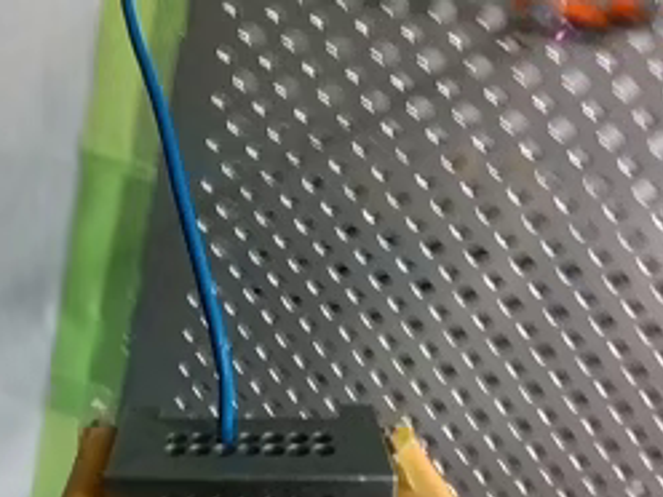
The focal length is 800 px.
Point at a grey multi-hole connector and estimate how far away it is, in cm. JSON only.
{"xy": [290, 487], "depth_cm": 11.3}
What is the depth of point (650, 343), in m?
0.360
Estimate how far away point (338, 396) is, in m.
0.410
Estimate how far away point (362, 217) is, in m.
0.375
